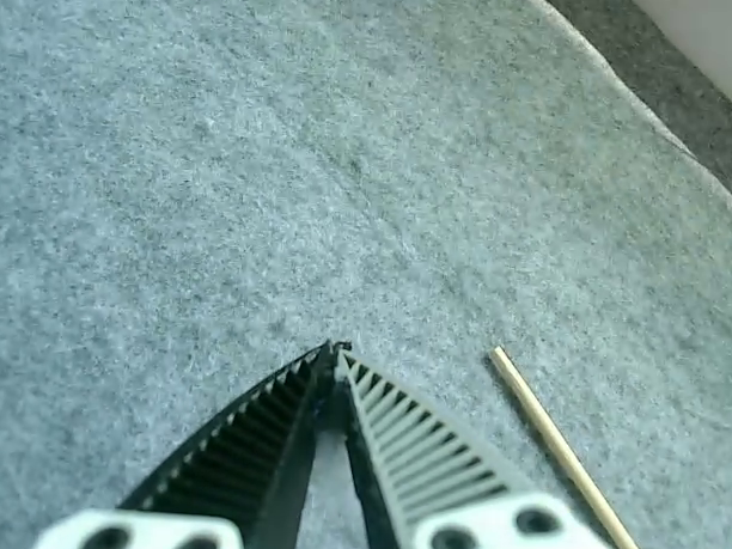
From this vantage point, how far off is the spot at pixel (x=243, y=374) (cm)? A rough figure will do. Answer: 17
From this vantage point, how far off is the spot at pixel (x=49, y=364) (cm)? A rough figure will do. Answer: 15
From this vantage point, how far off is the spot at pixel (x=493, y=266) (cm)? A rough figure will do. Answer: 23
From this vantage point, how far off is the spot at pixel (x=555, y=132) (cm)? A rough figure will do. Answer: 29
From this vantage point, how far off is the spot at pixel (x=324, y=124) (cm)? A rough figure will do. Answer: 23
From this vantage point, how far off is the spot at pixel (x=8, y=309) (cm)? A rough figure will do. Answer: 15
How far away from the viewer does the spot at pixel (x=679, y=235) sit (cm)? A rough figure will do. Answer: 29
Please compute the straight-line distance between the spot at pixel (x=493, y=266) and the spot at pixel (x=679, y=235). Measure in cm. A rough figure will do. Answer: 13
